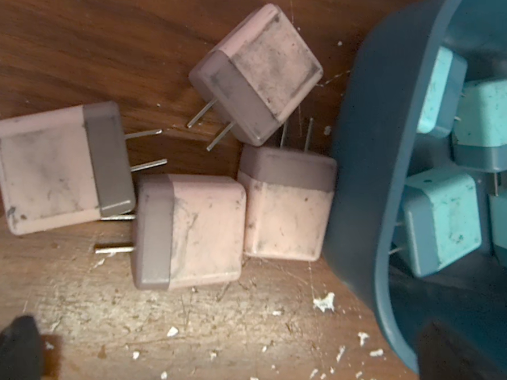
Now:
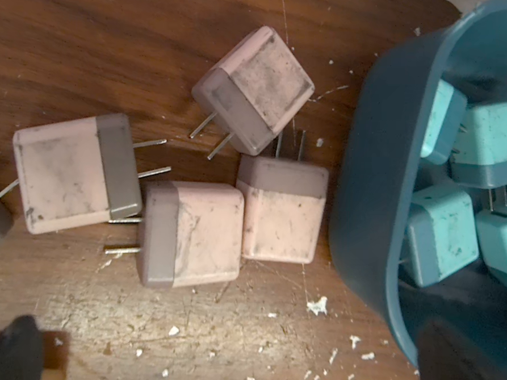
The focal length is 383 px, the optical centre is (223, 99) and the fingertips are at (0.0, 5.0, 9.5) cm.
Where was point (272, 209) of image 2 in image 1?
[276, 203]
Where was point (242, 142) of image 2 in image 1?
[244, 132]
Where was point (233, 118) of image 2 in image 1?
[234, 105]
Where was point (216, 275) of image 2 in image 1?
[215, 276]
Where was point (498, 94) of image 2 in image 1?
out of view
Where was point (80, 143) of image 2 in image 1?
[66, 135]
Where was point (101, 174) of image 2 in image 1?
[90, 168]
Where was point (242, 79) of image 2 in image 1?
[244, 63]
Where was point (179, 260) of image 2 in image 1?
[175, 260]
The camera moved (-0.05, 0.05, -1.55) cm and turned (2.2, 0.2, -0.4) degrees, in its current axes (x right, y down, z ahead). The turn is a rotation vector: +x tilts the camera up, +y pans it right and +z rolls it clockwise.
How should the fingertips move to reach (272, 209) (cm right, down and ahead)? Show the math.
Match in image 1: (276, 203)
Lens distortion: small, but non-square pixels can throw off triangulation
Depth ≈ 18.0 cm
Right of the camera ≈ 2.3 cm
Down from the camera ≈ 4.8 cm
From the fingertips = (right, down, depth) − fingertips = (2.3, 4.8, 18.0) − (0.0, 5.0, 9.5) = (2.3, -0.2, 8.5) cm
Between the fingers? no
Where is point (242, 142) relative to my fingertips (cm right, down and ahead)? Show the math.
Match in image 1: (244, 132)
Lens distortion: small
With the camera's turn undone = (244, 132) rotated by (-2.2, -0.2, 0.4) degrees = (242, 147)
Shift in y = 147 − 142 = 5 px, too small to triangulate
Depth ≈ 17.8 cm
Right of the camera = (x − centre x) × depth / focal length = (242 − 223) × 17.8 / 383 = 0.9 cm
Down from the camera = (y − centre y) × depth / focal length = (142 − 99) × 17.8 / 383 = 2.0 cm
From the fingertips = (right, down, depth) − fingertips = (0.9, 2.0, 17.8) − (0.0, 5.0, 9.5) = (0.9, -3.0, 8.3) cm
Between the fingers? no
